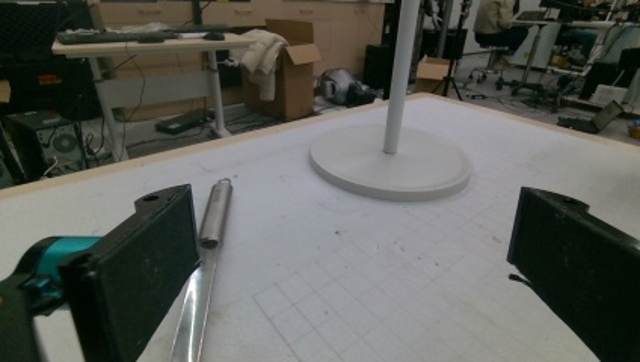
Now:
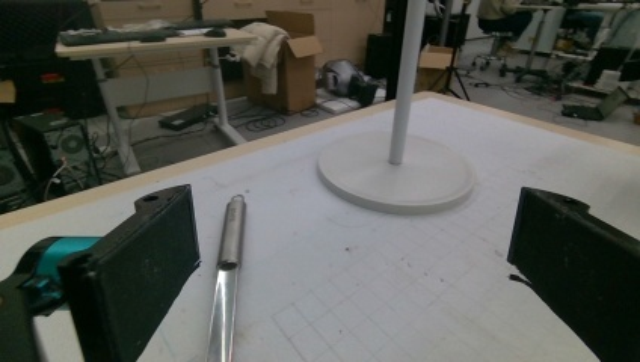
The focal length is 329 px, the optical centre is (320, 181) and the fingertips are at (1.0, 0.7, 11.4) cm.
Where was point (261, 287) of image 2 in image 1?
[243, 267]
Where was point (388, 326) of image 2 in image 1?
[378, 308]
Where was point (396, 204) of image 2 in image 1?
[389, 190]
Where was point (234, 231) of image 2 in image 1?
[218, 211]
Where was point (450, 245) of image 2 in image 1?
[446, 230]
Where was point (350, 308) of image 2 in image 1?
[338, 290]
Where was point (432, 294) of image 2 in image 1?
[426, 278]
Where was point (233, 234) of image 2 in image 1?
[216, 214]
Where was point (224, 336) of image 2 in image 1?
[197, 315]
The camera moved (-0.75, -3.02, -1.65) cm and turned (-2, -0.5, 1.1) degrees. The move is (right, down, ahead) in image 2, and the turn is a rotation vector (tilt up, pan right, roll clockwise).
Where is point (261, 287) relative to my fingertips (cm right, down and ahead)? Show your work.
In image 1: (243, 267)
Lens distortion: small
Corrected for the turn = (243, 267) rotated by (2, 0.5, -1.1) degrees = (248, 256)
Parallax in y = 256 - 287 = -31 px
Pixels from centre = 256 - 181 = 75 px
Depth = (focal length * move down - pixels from centre * move ahead) / parallax = (329 * (-3.02) - 75 * (-1.65)) / (-31) = (-993.58 - (-123.75)) / (-31) = -869.83 / (-31) = 28.1 cm
Right of the camera = (x - centre x) * depth / focal length = (261 - 320) * 28.1 / 329 = -5.0 cm
Down from the camera = (y - centre y) * depth / focal length = (287 - 181) * 28.1 / 329 = 9.1 cm
Offset = (right, down, depth) - fingertips = (-5.0, 9.1, 28.1) - (1.0, 0.7, 11.4) = (-6.0, 8.4, 16.7) cm
Would the fingertips close on that exact spot? no
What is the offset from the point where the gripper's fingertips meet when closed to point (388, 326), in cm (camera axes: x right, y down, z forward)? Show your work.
In image 1: (378, 308)
Lens distortion: small
Corrected for the turn = (378, 308) rotated by (2, 0.5, -1.1) degrees = (383, 294)
Parallax in y = 294 - 326 = -32 px
Pixels from centre = 294 - 181 = 113 px
Depth = (focal length * move down - pixels from centre * move ahead) / parallax = (329 * (-3.02) - 113 * (-1.65)) / (-32) = (-993.58 - (-186.45)) / (-32) = -807.13 / (-32) = 25.2 cm
Right of the camera = (x - centre x) * depth / focal length = (388 - 320) * 25.2 / 329 = 5.2 cm
Down from the camera = (y - centre y) * depth / focal length = (326 - 181) * 25.2 / 329 = 11.1 cm
Offset = (right, down, depth) - fingertips = (5.2, 11.1, 25.2) - (1.0, 0.7, 11.4) = (4.2, 10.4, 13.8) cm
Would the fingertips close on that exact spot? no
